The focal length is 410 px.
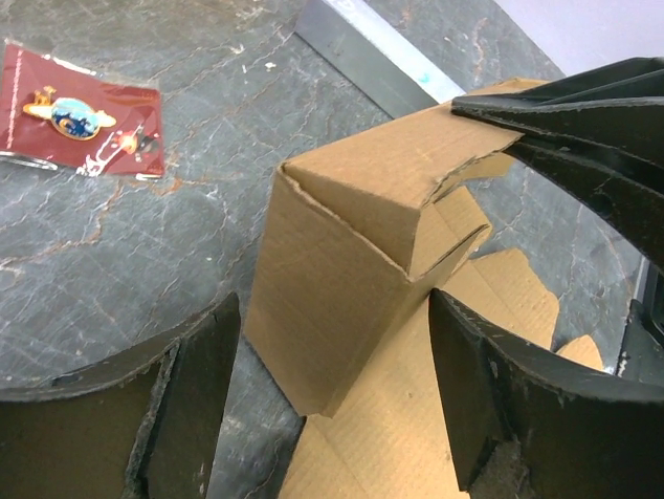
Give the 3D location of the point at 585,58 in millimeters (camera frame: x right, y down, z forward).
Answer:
(386, -290, 611)

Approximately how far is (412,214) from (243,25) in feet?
0.901

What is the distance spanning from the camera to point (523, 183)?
391mm

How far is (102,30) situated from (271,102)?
0.106 meters

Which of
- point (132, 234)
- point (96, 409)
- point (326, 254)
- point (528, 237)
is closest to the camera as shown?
point (96, 409)

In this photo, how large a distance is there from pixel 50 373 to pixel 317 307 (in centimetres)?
10.7

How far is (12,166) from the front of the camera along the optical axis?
18.5cm

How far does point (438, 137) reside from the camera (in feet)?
0.489

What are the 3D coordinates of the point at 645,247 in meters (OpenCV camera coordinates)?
(0.097, 0.000, 0.124)

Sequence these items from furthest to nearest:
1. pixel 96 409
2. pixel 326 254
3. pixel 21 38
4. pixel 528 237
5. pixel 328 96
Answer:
1. pixel 528 237
2. pixel 328 96
3. pixel 21 38
4. pixel 326 254
5. pixel 96 409

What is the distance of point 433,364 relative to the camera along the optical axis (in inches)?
9.14

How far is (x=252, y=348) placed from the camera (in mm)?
196

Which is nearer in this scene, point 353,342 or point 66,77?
point 353,342

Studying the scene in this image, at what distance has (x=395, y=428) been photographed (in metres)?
0.203

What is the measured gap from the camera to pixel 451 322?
0.119 meters

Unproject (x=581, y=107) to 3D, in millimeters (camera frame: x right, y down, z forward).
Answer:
(85, -48, 136)

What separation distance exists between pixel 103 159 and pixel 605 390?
0.718ft

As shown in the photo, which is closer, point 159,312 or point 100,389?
point 100,389

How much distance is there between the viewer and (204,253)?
20.7cm

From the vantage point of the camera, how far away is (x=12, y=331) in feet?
0.513

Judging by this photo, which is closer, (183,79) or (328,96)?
(183,79)

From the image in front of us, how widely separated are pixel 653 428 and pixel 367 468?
0.164 meters
